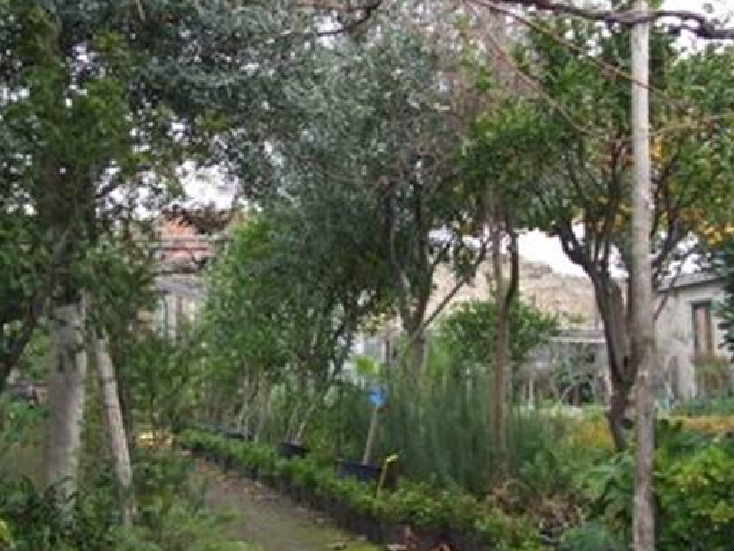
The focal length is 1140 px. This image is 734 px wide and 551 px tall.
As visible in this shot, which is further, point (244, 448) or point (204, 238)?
point (244, 448)

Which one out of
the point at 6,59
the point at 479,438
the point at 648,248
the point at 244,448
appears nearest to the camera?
the point at 6,59

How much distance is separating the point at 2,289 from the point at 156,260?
2.51 ft

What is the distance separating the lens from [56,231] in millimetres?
4261

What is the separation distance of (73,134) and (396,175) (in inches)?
196

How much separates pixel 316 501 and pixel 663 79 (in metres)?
4.75

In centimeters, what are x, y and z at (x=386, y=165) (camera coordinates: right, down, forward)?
(15, -85, 889)

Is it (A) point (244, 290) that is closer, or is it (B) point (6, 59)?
(B) point (6, 59)

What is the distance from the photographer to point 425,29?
8.42 m

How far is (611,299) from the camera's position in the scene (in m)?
7.07

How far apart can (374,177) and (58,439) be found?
4.21 meters

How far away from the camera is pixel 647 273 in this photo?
5.21 meters

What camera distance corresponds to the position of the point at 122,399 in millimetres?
4855

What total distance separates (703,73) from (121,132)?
341 cm

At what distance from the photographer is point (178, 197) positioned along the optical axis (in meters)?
4.74

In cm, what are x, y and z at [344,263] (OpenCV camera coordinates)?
(-21, -11, 1062)

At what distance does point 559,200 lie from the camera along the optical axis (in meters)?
7.16

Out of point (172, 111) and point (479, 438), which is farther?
point (479, 438)

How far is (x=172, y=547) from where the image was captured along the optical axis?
4.62m

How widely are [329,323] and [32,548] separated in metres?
6.88

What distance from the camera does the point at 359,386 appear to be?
1026 centimetres

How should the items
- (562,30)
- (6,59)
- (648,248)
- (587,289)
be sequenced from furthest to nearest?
(587,289) → (562,30) → (648,248) → (6,59)

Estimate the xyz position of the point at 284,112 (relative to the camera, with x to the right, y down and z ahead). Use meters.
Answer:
(-0.40, -0.78, 5.45)
